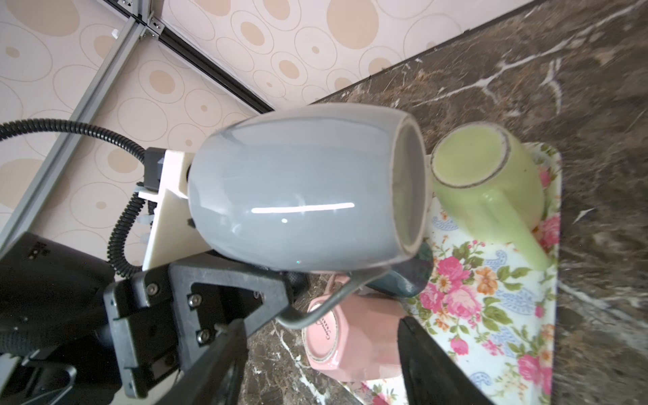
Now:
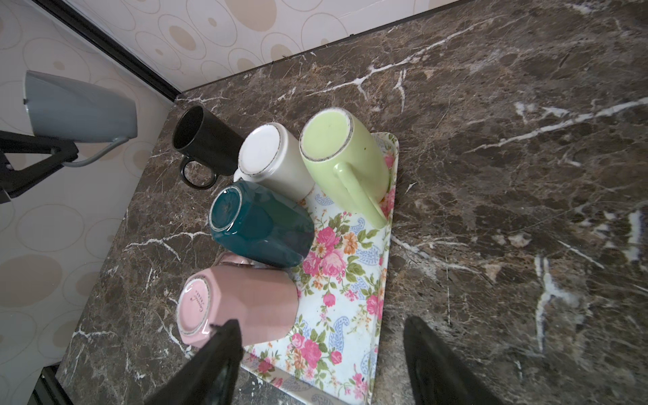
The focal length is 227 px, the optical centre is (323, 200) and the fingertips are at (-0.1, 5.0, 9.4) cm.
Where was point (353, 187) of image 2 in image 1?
[508, 219]
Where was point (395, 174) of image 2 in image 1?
[557, 197]
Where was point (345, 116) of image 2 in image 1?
[496, 132]
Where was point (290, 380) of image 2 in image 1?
out of view
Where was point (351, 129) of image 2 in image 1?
[507, 148]
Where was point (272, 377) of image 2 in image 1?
out of view
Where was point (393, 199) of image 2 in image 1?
[557, 231]
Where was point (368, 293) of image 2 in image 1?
[519, 350]
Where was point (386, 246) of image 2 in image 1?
[550, 294]
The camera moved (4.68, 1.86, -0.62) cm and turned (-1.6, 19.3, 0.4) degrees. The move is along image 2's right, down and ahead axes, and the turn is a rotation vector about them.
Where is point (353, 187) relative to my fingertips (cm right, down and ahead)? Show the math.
In image 1: (508, 219)
Lens distortion: small
With the camera's turn undone = (508, 219) rotated by (1.6, -19.3, -0.4) degrees = (405, 209)
Disparity in x = 405 − 353 = 52 px
Pixels from centre = 405 − 323 = 82 px
Depth = (focal length × move right − pixels from centre × move ahead) / disparity = (227 × 4.68 − 82 × (-0.62)) / 52 = (1062.36 − (-50.84)) / 52 = 1113.2 / 52 = 21.4 cm
Right of the camera = (x − centre x) × depth / focal length = (353 − 323) × 21.4 / 227 = 2.8 cm
Down from the camera = (y − centre y) × depth / focal length = (187 − 200) × 21.4 / 227 = -1.2 cm
Offset = (right, down, depth) − fingertips = (2.8, -1.2, 21.4) − (-0.1, 5.0, 9.4) = (2.9, -6.2, 12.0) cm
Between the fingers? no
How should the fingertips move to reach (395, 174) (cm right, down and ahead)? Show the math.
In image 1: (557, 197)
Lens distortion: small
With the camera's turn undone = (557, 197) rotated by (1.6, -19.3, -0.4) degrees = (437, 191)
Disparity in x = 437 − 395 = 42 px
Pixels from centre = 437 − 323 = 114 px
Depth = (focal length × move right − pixels from centre × move ahead) / disparity = (227 × 4.68 − 114 × (-0.62)) / 42 = (1062.36 − (-70.68)) / 42 = 1133.04 / 42 = 27.0 cm
Right of the camera ≈ 8.4 cm
Down from the camera ≈ -2.9 cm
Offset = (right, down, depth) − fingertips = (8.4, -2.9, 27.0) − (-0.1, 5.0, 9.4) = (8.5, -7.9, 17.6) cm
Between the fingers? no
